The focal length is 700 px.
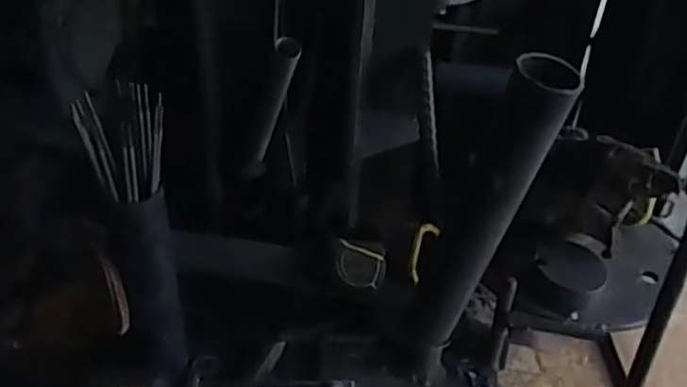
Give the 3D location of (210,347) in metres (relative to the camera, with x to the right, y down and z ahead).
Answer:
(-0.133, 0.155, 0.702)

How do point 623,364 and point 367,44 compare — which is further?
point 623,364

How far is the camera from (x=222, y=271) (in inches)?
28.48

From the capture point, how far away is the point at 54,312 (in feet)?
2.295

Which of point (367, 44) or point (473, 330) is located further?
point (367, 44)

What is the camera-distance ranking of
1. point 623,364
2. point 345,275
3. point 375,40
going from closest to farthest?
point 345,275
point 375,40
point 623,364

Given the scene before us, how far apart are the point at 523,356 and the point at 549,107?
1.390m

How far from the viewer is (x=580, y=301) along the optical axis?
678mm

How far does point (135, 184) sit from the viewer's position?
21.68 inches

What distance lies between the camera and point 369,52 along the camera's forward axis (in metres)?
0.835

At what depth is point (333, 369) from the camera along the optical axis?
2.282 ft

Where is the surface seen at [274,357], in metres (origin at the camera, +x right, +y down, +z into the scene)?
(-0.068, 0.161, 0.689)

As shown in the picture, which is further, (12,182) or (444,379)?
(12,182)

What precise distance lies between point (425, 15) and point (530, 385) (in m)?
1.173

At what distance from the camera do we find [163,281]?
610 mm

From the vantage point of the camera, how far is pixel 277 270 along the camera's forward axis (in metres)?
0.740

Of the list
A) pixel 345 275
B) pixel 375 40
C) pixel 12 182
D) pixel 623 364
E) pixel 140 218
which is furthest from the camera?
pixel 12 182

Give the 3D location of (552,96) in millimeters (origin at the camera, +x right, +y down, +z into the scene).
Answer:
(148, -68, 495)

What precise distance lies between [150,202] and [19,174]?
1517 millimetres

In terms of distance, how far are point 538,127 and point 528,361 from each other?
1.348 meters

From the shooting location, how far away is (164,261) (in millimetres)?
599

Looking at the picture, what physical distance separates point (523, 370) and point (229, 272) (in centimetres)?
119.5

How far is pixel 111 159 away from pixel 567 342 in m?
1.473
